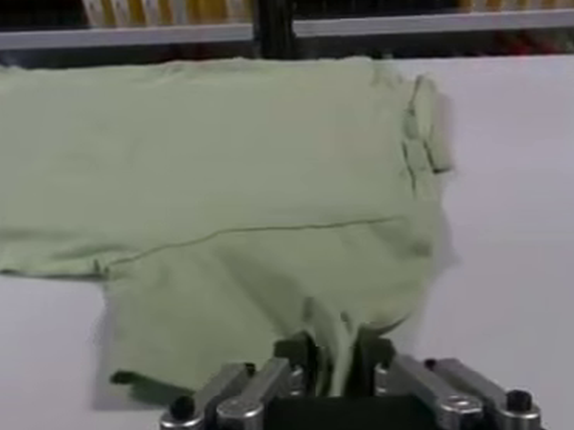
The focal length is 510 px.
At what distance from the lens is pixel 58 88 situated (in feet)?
2.060

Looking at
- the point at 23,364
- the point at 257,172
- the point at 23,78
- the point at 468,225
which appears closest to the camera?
the point at 23,364

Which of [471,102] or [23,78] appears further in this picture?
[23,78]

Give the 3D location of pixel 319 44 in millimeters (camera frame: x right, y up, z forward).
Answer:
(99, 505, 1521)

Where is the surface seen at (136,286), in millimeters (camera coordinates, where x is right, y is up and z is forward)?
(-78, -38, 270)

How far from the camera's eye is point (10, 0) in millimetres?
1358

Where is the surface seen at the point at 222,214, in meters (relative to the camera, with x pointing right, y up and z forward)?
(-0.043, 0.000, 0.344)

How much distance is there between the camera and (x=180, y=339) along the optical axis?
245 mm

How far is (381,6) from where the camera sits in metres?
1.319

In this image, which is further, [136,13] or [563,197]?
[136,13]

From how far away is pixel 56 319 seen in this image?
0.274 m

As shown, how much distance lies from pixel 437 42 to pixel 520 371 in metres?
1.476

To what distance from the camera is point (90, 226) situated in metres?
0.341

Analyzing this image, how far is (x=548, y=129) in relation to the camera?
1.458 ft

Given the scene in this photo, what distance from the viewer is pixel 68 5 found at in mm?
1364

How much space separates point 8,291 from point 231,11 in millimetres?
1179

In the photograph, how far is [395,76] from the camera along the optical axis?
582 mm

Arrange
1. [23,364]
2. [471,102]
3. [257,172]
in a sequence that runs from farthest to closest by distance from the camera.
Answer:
[471,102], [257,172], [23,364]

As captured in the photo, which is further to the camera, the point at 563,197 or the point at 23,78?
the point at 23,78

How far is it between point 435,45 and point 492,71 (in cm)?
102.0

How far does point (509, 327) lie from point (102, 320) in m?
0.208

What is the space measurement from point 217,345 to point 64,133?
32.8 centimetres

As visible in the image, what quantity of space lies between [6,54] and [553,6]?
1588 mm
